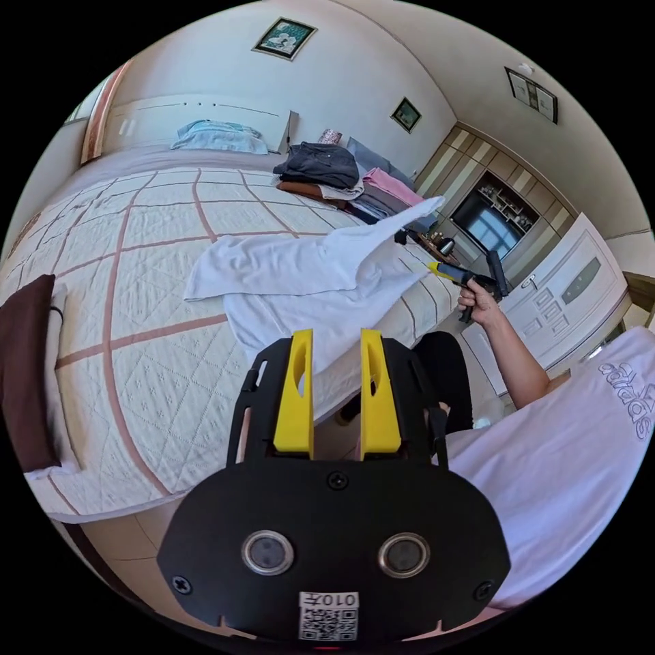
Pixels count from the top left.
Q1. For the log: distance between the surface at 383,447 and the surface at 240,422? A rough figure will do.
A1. From the surface at 383,447 to the surface at 240,422 it is 2 in.

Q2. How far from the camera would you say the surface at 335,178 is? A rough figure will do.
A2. In camera coordinates, the surface at 335,178 has a depth of 24 in.

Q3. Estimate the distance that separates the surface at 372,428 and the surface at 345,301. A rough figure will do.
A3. In the real scene, the surface at 372,428 and the surface at 345,301 are separated by 12 in, point to point.

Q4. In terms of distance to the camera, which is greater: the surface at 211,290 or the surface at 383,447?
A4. Of the surface at 211,290 and the surface at 383,447, the more distant from the viewpoint is the surface at 211,290.

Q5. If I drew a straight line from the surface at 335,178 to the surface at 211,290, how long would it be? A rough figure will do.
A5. A straight line from the surface at 335,178 to the surface at 211,290 would be 28 in long.

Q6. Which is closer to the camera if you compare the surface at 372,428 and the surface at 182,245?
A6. Of the surface at 372,428 and the surface at 182,245, the lower depth value goes to the surface at 372,428.

